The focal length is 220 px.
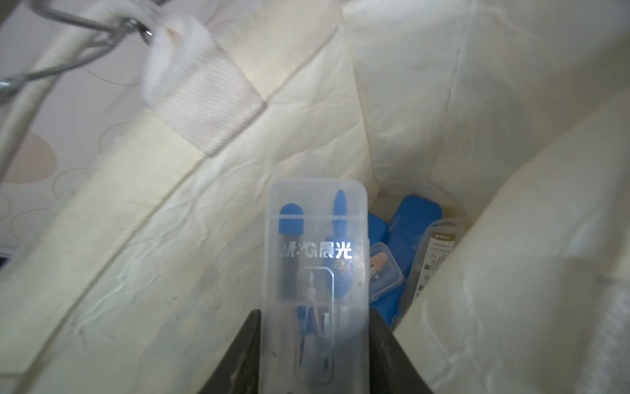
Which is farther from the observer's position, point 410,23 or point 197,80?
point 410,23

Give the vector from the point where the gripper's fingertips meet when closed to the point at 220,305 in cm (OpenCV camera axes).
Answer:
(-7.7, 3.6, 9.0)

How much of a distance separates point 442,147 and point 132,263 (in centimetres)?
22.9

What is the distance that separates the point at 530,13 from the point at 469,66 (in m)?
0.035

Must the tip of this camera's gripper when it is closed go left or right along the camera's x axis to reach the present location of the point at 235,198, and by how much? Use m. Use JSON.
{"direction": "left", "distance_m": 0.047}

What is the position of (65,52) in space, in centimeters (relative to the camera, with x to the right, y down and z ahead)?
(-15.8, -8.7, 14.1)

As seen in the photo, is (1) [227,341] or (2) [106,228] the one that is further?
(1) [227,341]

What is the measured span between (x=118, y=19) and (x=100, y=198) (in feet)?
0.401

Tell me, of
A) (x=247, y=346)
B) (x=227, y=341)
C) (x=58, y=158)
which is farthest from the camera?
(x=58, y=158)

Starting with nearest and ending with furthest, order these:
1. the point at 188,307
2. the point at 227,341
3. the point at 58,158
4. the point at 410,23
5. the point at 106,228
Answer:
the point at 106,228, the point at 410,23, the point at 188,307, the point at 227,341, the point at 58,158

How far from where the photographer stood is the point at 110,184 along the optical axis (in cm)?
9.1

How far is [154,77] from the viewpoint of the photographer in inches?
3.42

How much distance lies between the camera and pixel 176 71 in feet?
0.285

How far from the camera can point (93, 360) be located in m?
0.118

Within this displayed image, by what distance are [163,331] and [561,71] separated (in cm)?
25.4

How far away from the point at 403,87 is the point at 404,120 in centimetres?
3.3

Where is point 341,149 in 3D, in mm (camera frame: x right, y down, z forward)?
(24, -37, 189)

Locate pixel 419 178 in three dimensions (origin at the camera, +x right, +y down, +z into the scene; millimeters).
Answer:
(125, -19, 257)

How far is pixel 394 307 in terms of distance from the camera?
233 mm

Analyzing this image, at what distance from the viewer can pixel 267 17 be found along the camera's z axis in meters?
0.092

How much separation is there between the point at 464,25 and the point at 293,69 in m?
0.091

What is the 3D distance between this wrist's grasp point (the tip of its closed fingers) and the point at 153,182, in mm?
92

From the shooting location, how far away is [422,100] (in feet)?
0.526

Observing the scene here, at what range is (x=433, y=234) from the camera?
0.252m

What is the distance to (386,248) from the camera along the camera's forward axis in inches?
9.85

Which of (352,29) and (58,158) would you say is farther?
(58,158)

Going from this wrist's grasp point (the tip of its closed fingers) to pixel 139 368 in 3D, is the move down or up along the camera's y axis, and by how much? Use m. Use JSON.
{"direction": "down", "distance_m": 0.056}
